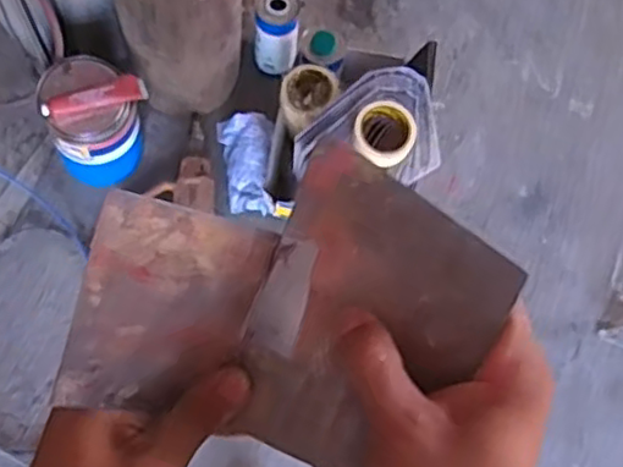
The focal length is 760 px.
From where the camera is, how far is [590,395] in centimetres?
150.1

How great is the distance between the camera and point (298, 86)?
1.417 meters

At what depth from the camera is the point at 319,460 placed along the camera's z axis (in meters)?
0.334

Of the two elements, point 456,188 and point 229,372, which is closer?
point 229,372

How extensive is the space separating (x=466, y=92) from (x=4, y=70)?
0.998 metres

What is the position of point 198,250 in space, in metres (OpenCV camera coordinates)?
(-0.046, 0.007, 0.305)

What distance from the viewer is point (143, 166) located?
1582 mm

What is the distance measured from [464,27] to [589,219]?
20.19 inches

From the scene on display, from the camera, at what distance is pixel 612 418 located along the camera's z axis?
4.905 feet

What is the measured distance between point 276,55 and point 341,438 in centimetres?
130.7

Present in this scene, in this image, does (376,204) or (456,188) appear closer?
(376,204)

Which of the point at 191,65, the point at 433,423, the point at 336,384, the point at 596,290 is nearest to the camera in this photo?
the point at 433,423

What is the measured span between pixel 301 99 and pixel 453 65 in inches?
17.94

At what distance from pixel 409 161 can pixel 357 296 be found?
988 millimetres

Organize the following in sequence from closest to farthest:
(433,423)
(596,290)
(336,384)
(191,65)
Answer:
(433,423) < (336,384) < (191,65) < (596,290)

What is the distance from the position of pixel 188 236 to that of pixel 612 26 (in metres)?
1.691

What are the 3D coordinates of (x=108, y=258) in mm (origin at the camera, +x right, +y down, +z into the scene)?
(-76, 9, 282)

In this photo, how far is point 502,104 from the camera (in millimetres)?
1667

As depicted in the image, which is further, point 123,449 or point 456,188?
point 456,188

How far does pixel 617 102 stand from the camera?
1.708 metres

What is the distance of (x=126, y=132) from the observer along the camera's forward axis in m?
1.376

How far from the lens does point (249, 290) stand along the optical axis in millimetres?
334

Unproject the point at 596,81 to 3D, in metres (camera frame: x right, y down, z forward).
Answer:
(0.632, -0.337, 1.710)
